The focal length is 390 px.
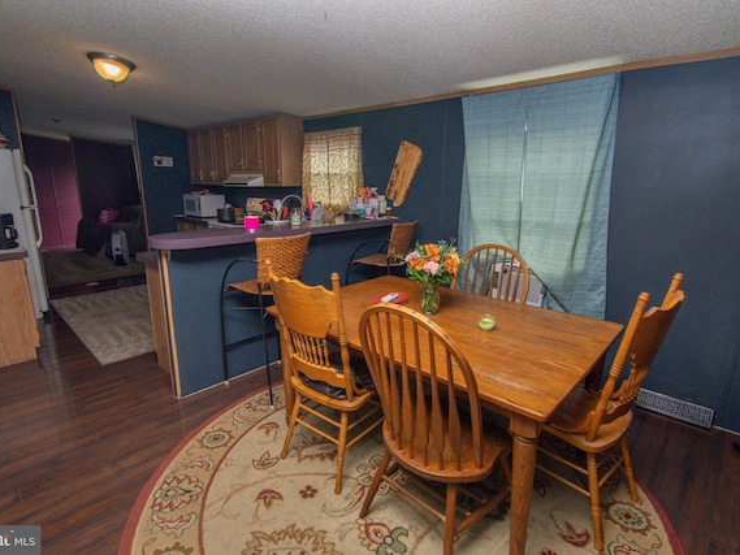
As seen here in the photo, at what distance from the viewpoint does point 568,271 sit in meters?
2.78

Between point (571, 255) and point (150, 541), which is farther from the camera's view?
point (571, 255)

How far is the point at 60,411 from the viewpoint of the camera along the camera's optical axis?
2.42 metres

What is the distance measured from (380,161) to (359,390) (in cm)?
275

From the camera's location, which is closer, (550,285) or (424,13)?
(424,13)

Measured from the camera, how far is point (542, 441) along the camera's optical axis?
2132 mm

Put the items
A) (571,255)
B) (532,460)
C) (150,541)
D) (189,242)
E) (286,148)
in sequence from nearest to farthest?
(532,460) < (150,541) < (189,242) < (571,255) < (286,148)

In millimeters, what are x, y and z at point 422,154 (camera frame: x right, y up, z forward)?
(480, 1145, 3582)

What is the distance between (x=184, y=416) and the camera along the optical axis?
7.89 feet

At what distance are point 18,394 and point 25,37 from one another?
229 cm

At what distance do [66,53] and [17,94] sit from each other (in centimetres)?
209

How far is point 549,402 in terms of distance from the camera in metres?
1.22

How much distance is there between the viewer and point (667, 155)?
2338mm

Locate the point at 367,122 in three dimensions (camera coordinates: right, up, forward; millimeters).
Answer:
(-28, 1594, 3978)

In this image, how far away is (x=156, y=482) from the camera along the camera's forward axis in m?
1.86

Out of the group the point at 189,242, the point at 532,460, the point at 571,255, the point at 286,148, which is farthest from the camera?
the point at 286,148

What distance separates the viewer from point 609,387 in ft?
4.49

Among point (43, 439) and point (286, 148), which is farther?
point (286, 148)

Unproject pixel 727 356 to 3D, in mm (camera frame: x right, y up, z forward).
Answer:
(2100, -466, 2288)

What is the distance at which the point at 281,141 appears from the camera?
444cm

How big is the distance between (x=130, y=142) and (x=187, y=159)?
8.72 ft

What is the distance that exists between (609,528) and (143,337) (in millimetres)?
3690

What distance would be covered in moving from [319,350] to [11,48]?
298 cm
